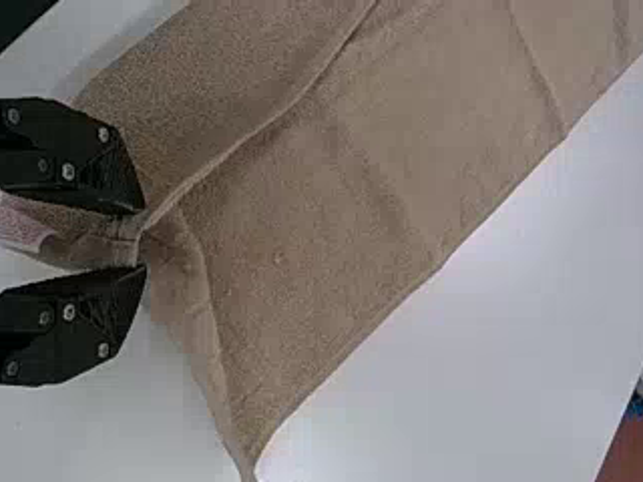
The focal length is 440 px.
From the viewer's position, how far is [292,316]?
0.932 ft

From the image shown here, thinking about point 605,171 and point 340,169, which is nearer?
point 340,169

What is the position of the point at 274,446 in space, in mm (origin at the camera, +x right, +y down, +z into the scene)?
(-31, 135, 283)

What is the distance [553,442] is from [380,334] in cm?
23.3

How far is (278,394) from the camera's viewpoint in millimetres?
278

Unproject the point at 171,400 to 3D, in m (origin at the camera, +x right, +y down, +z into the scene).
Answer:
(-0.088, 0.094, 0.251)

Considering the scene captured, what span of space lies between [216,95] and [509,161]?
255 millimetres

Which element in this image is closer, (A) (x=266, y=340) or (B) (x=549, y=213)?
(A) (x=266, y=340)

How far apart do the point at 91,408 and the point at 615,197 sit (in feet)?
1.64

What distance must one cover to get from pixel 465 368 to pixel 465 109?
20.9cm

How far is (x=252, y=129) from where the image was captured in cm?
25.9

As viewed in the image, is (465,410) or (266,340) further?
(465,410)

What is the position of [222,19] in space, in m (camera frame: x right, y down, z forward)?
(-0.060, -0.134, 0.258)

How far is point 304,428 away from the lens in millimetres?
293

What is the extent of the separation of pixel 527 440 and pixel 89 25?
0.46 metres

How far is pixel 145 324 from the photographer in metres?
0.24

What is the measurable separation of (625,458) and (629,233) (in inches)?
81.67

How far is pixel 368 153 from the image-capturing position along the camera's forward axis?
308 mm

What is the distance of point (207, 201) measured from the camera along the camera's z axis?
25.9 cm

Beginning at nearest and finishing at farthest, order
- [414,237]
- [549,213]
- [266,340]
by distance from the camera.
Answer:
[266,340], [414,237], [549,213]

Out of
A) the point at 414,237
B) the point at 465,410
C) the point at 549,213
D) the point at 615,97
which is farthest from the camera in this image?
the point at 615,97

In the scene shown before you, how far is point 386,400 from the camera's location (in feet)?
1.07

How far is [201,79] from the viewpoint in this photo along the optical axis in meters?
0.25
